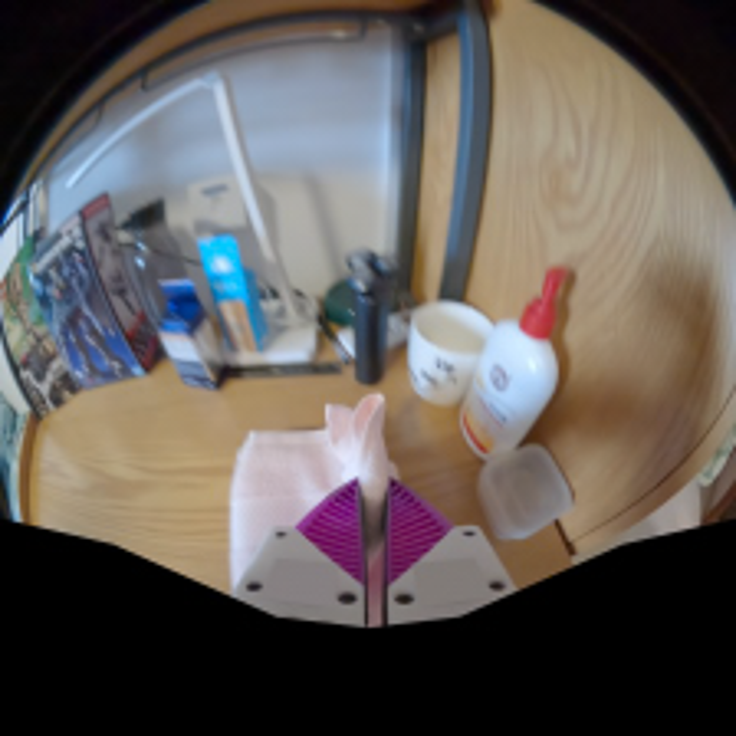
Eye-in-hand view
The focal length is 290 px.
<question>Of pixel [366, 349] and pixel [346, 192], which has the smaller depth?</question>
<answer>pixel [366, 349]</answer>
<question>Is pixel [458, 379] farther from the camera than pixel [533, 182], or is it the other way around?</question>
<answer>pixel [458, 379]</answer>
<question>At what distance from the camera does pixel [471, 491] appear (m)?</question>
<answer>0.261</answer>
